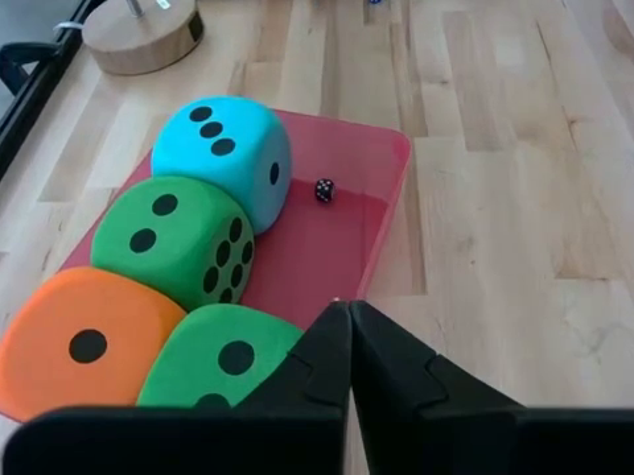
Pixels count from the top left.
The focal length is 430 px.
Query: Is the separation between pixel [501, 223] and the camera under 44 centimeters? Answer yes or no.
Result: yes
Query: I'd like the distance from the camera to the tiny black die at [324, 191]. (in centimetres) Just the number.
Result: 34.7
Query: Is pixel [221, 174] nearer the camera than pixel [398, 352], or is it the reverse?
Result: pixel [398, 352]
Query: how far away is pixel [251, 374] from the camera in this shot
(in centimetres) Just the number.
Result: 20.0
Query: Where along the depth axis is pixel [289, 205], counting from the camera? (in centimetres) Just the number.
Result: 35.7
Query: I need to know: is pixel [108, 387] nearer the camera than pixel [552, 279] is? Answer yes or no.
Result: yes
